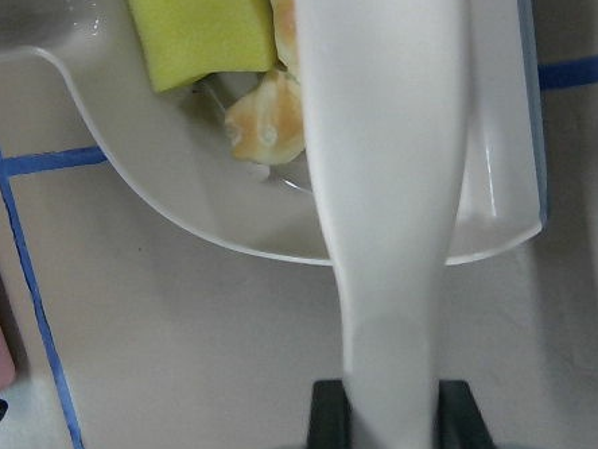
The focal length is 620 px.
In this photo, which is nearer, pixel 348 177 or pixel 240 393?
pixel 348 177

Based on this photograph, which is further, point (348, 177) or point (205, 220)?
point (205, 220)

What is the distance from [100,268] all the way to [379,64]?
28.9 centimetres

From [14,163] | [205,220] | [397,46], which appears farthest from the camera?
[14,163]

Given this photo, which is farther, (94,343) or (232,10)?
(94,343)

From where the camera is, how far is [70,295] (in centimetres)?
39.8

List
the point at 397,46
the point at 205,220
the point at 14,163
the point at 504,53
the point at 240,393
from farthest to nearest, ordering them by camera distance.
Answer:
1. the point at 14,163
2. the point at 240,393
3. the point at 205,220
4. the point at 504,53
5. the point at 397,46

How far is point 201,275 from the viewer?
34.0 cm

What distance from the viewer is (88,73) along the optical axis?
24.8cm

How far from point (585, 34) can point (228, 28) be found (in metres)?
0.136

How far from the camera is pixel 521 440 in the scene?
0.280 metres

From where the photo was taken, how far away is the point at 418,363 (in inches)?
5.37

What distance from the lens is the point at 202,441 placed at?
1.241 ft

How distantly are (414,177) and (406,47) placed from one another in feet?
0.088

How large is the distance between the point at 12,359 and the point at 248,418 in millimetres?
190

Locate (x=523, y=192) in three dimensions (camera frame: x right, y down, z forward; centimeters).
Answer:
(9.2, -1.3, 24.8)

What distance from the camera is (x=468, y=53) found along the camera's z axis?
127 millimetres

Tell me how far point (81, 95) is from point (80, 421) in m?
0.266

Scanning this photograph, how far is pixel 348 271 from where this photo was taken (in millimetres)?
138

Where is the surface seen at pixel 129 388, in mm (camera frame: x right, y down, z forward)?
(-103, 100, 396)

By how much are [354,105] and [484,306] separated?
169mm

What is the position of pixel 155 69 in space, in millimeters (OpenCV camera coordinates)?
(-58, -63, 256)

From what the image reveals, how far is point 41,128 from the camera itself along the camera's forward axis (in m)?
0.372
